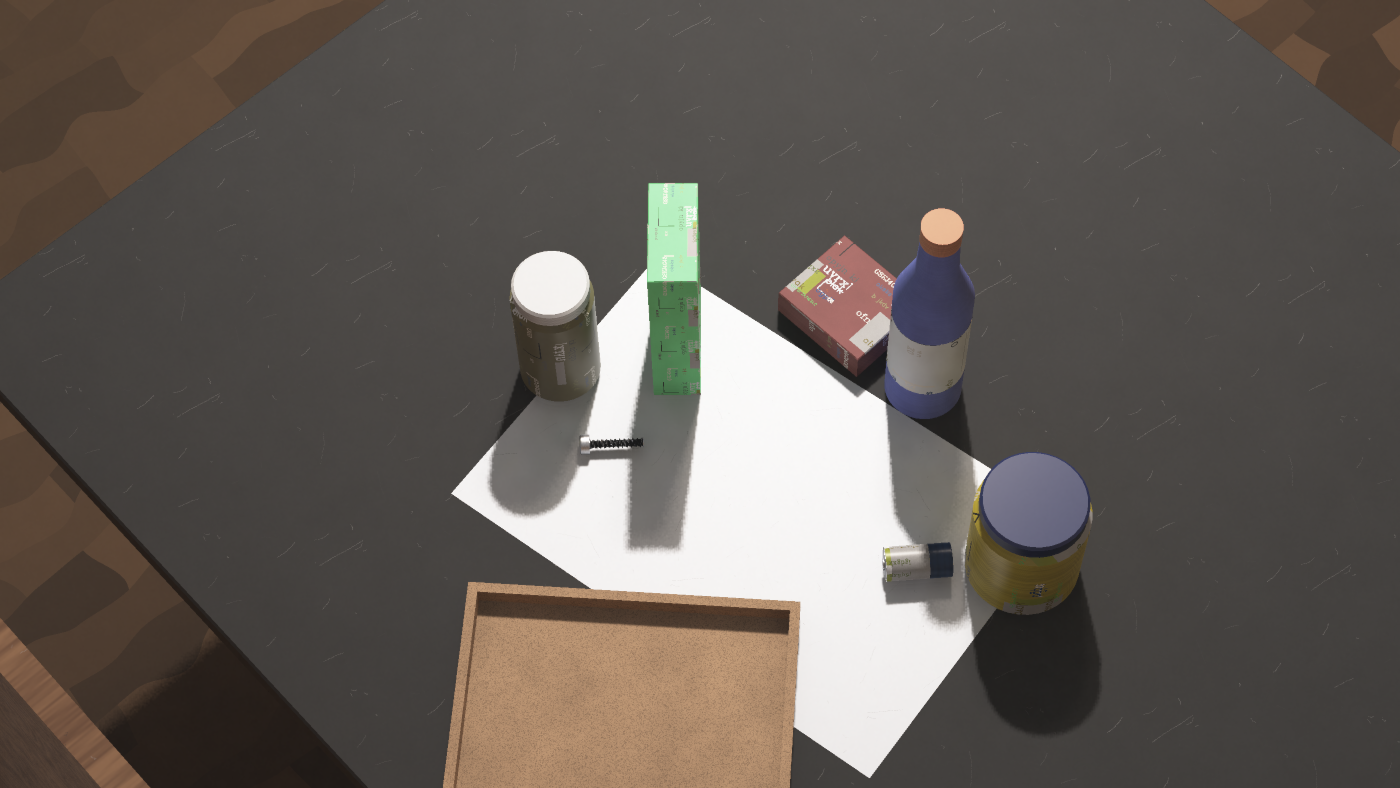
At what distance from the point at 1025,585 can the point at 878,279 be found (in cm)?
29.4

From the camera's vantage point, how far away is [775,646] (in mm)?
1975

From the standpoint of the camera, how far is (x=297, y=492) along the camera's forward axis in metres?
2.045

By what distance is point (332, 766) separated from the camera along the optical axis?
2.595 metres

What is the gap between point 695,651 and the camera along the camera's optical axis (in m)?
1.974

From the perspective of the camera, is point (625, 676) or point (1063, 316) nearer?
point (625, 676)

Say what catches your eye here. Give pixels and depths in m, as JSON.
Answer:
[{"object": "battery", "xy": [917, 561], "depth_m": 1.982}, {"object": "box", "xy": [843, 305], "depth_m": 2.085}]

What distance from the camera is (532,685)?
1963mm

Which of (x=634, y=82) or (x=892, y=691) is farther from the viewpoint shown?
(x=634, y=82)

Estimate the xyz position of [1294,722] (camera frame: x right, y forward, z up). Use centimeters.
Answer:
(43.1, 194.4, -23.8)

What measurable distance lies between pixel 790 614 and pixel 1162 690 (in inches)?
10.90

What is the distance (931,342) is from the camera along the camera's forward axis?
1963mm

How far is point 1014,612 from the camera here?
1979 mm

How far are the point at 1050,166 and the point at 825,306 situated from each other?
0.239 m

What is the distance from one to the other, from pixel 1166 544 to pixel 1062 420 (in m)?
0.128

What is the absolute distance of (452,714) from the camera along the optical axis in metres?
1.936

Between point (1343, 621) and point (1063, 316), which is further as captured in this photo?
point (1063, 316)

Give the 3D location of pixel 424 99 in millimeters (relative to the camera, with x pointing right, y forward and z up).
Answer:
(-228, 2217, 244)
